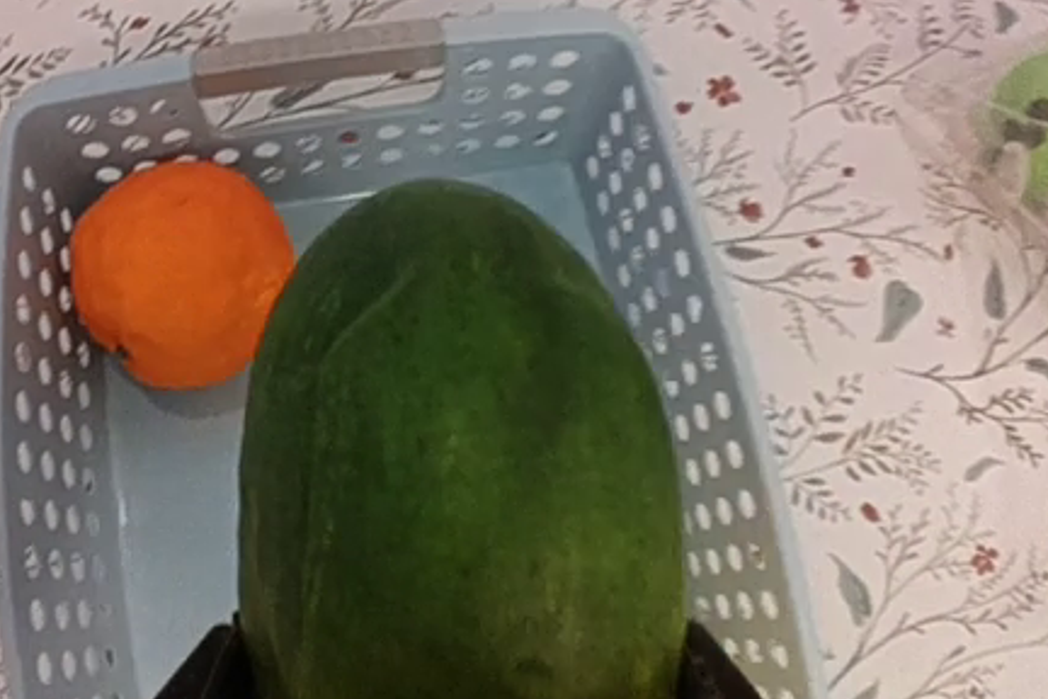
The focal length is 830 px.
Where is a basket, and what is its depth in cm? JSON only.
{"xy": [110, 472], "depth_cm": 26.9}
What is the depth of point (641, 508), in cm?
7.5
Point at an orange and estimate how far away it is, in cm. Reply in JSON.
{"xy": [180, 253], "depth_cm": 23.8}
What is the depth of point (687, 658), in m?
0.079
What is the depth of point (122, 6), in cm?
35.9
